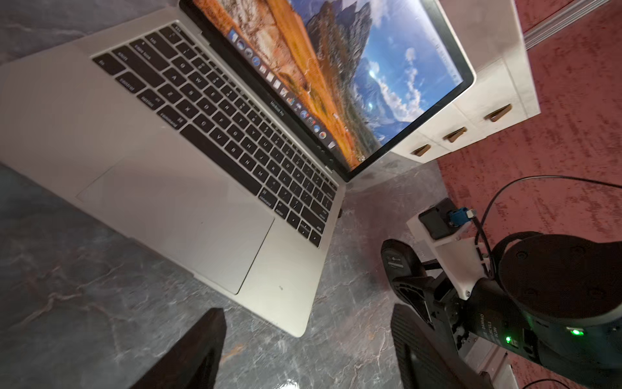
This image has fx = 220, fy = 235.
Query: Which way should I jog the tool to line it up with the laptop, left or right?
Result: Left
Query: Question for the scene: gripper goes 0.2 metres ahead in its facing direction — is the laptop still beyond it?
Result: No
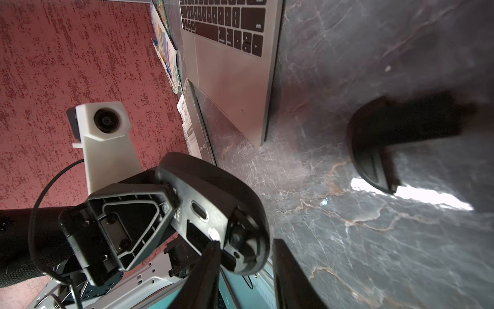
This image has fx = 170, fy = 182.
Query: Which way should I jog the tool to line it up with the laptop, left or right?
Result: Left
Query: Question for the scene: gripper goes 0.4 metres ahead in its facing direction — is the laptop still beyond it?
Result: No
